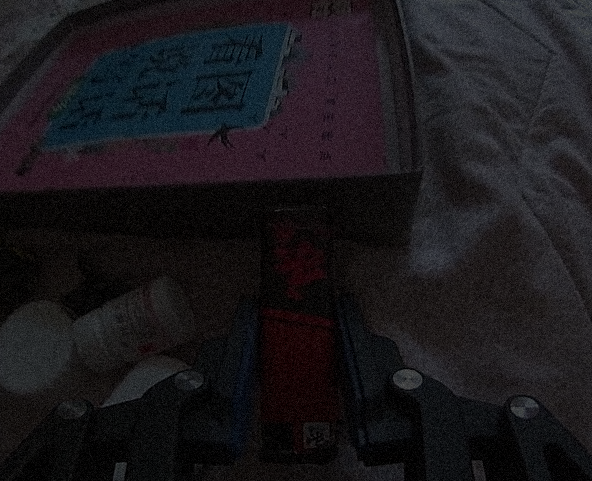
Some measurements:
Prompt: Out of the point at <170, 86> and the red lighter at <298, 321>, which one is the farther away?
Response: the point at <170, 86>

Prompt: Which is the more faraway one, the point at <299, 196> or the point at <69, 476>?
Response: the point at <299, 196>

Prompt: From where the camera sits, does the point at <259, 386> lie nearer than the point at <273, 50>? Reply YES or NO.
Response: YES

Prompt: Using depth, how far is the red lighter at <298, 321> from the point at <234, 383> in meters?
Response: around 0.032m

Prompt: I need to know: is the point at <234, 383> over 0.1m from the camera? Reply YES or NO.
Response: NO

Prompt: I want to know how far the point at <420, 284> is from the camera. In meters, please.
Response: around 0.129m

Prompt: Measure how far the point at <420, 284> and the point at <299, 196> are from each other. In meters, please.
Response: around 0.052m

